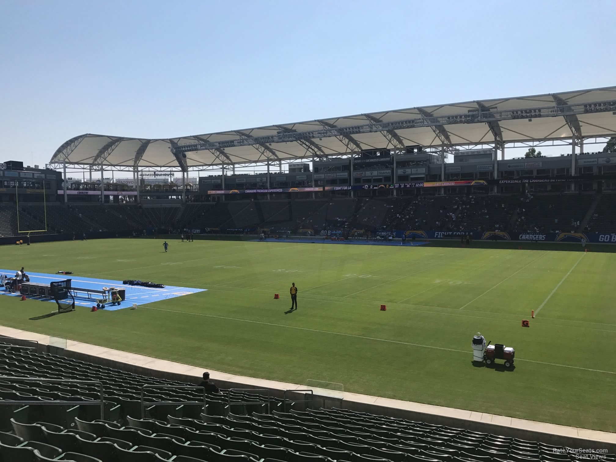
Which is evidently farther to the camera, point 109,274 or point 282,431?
point 109,274

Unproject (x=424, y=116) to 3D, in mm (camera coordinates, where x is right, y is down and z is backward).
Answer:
(15478, -15153, -61562)

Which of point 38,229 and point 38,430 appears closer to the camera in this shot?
point 38,430

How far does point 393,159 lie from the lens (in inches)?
3044

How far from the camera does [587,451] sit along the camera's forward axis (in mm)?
8445

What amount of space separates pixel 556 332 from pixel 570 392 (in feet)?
20.8

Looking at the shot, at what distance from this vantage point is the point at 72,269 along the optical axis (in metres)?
37.8

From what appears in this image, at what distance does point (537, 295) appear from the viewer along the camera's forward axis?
24969 millimetres

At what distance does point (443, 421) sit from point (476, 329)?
9234 millimetres

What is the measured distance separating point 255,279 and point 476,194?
171 feet

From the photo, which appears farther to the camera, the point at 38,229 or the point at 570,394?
the point at 38,229

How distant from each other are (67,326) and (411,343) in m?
14.6

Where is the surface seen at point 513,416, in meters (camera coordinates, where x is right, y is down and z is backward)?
(4.83, 4.35, -10.90)

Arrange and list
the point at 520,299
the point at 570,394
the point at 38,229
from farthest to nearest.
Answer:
the point at 38,229 → the point at 520,299 → the point at 570,394

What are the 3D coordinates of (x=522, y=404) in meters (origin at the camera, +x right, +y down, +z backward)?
(5.35, 4.32, -11.58)

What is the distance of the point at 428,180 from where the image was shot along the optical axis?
250 ft

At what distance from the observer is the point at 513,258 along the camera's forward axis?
41375 mm

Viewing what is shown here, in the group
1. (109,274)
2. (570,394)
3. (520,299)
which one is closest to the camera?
(570,394)

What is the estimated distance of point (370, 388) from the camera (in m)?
12.7

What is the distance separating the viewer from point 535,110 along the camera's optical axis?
54.4 m

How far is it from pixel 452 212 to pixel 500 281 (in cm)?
4244

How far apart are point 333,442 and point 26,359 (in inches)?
372

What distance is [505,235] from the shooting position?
6041cm
